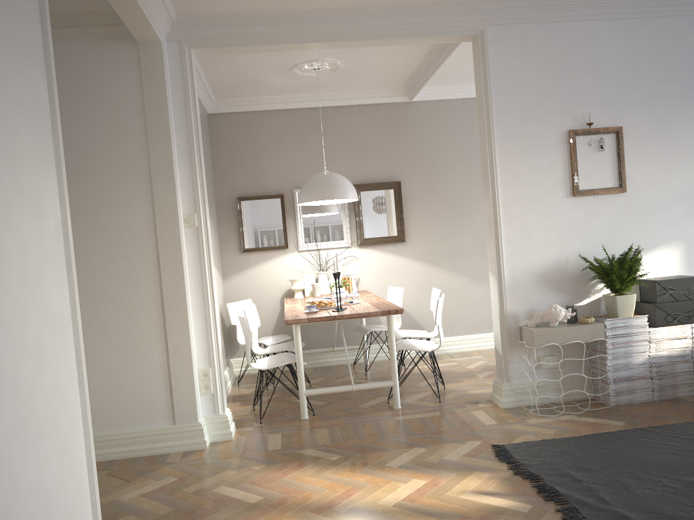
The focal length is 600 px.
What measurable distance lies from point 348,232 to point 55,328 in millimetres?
4634

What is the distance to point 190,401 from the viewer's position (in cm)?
389

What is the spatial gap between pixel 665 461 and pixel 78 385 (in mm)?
2803

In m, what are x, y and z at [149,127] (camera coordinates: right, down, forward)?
(-1.25, -0.90, 3.80)

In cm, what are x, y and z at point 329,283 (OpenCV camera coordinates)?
(-18, 14, 614)

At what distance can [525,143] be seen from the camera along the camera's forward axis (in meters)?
4.21

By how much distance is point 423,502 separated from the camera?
9.30 ft

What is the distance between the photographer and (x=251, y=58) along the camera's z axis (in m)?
4.80

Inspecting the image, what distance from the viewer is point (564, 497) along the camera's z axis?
2.74 meters

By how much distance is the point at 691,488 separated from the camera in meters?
2.73

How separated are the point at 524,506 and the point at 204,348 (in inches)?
89.1

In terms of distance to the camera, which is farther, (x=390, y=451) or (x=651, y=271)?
(x=651, y=271)

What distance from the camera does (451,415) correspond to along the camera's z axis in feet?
13.7

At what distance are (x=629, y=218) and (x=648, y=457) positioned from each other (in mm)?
1850

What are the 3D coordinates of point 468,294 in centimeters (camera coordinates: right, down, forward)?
(129, 26, 640)

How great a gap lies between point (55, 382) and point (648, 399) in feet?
12.5

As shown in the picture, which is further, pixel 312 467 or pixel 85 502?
pixel 312 467

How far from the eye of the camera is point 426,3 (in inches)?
157

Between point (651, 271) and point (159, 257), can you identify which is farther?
point (651, 271)

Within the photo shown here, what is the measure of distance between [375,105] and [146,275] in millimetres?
3346

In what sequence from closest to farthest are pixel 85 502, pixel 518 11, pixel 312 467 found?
pixel 85 502
pixel 312 467
pixel 518 11

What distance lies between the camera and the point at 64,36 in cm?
373

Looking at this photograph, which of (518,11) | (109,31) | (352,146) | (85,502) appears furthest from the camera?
(352,146)
